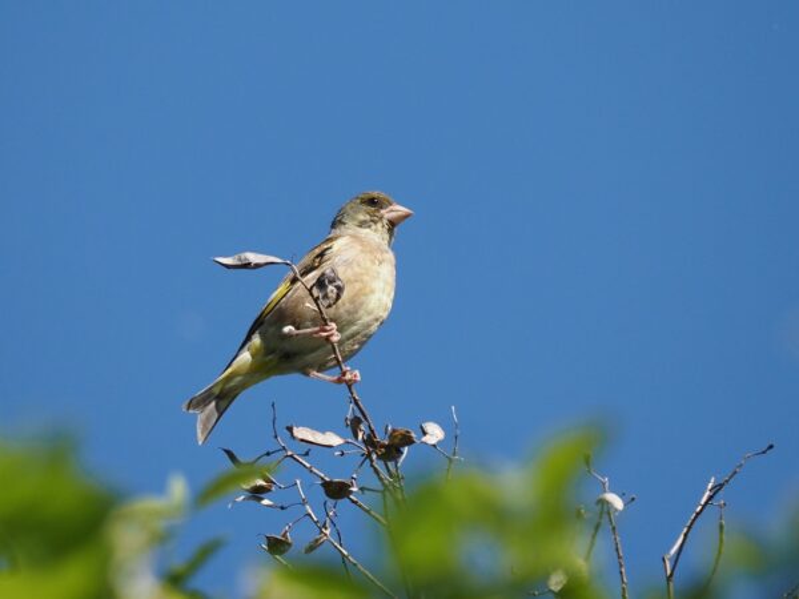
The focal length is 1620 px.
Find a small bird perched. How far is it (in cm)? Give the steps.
Position in the image: (298, 317)
Opposite edges: (197, 439), (405, 208)
Size in pixels = sqrt((405 - 197)**2 + (439 - 208)**2) = 311 px
Actual size ~ 15.8 cm
Distance from the camera = focal length * actual size / size in pixels = 1620 * 15.8 / 311 = 82.3 cm
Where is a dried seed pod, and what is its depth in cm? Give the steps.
Position in the image: (314, 437)
Opposite edges: (286, 429), (345, 442)
Size in pixels = sqrt((345 - 286)**2 + (442 - 429)**2) = 60 px
Actual size ~ 2.2 cm
Distance from the camera = focal length * actual size / size in pixels = 1620 * 2.2 / 60 = 59.4 cm
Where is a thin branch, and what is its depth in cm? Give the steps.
Position in the image: (346, 382)
Opposite edges: (293, 262), (389, 486)
Size in pixels = sqrt((389 - 293)**2 + (486 - 262)**2) = 244 px
Actual size ~ 8.8 cm
Distance from the camera = focal length * actual size / size in pixels = 1620 * 8.8 / 244 = 58.4 cm
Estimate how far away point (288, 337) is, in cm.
79.9
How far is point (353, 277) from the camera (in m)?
0.83
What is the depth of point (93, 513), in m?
0.34
